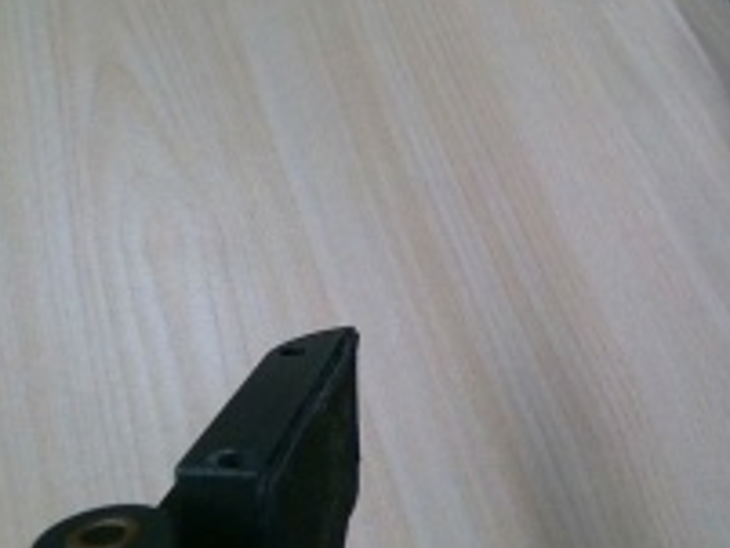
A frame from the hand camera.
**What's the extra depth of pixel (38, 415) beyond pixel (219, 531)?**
That's about 13.0 cm.

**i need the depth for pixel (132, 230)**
21.4 cm or so.

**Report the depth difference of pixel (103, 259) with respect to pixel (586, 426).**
Around 4.3 cm deeper.

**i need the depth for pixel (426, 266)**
I'd estimate 19.2 cm.

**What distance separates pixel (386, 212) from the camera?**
About 19.9 cm.

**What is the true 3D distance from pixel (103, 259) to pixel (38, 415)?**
approx 4.1 cm

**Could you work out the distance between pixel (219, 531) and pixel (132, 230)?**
Just about 15.3 cm.

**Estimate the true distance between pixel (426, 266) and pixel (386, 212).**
1.8 cm

